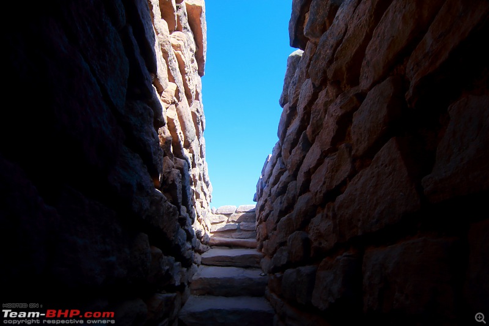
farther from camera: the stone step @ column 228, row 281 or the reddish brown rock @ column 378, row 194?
stone step

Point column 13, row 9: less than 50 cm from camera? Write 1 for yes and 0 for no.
0

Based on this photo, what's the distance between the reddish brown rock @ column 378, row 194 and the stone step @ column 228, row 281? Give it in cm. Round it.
227

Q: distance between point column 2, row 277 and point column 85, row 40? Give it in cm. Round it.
89

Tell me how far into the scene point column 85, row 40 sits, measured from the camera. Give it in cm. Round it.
125

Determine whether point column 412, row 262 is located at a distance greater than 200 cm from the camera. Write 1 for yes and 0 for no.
0

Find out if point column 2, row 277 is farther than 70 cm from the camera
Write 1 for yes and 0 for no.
1

